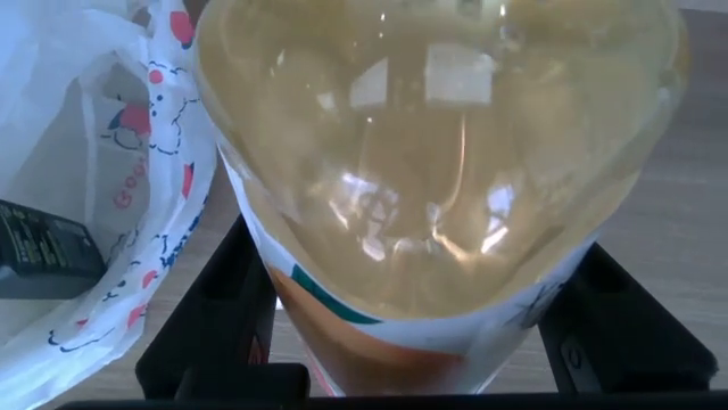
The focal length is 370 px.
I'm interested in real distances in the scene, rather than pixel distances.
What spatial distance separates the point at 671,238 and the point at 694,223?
0.033m

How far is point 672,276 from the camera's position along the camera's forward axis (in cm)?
36.1

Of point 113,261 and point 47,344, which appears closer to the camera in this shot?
point 47,344

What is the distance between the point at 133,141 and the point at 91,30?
10.1 cm

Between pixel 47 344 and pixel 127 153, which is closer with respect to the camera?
pixel 47 344

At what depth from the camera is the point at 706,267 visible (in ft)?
1.202

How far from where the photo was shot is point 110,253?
13.16 inches

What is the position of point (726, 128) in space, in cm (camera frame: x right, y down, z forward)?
(41.1, -8.7, 41.7)

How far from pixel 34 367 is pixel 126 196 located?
168 mm

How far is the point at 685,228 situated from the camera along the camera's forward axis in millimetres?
378

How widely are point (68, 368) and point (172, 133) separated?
0.176 meters

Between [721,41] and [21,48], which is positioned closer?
[21,48]

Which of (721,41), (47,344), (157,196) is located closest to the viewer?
(47,344)

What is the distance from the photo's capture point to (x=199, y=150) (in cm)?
29.4

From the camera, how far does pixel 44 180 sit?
336 mm

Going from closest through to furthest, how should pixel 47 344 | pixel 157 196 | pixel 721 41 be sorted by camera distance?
pixel 47 344, pixel 157 196, pixel 721 41

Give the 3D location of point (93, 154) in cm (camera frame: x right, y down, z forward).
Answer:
(-26.0, -4.9, 35.4)

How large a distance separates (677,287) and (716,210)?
103 millimetres

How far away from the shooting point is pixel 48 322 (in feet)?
0.979

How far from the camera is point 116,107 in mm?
358

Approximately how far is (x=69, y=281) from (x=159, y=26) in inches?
8.59

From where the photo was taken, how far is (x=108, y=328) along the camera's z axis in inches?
9.93

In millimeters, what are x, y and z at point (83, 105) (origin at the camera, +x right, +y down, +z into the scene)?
(-263, -94, 345)
